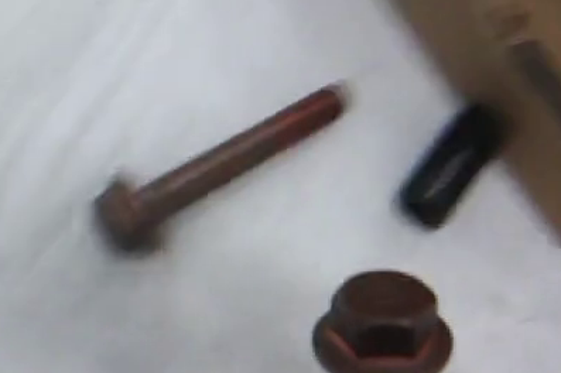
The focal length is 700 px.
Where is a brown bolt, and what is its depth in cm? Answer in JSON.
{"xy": [132, 214], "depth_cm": 19.2}
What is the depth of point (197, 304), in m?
0.208
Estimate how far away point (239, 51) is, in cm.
22.0
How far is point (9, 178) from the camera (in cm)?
18.7
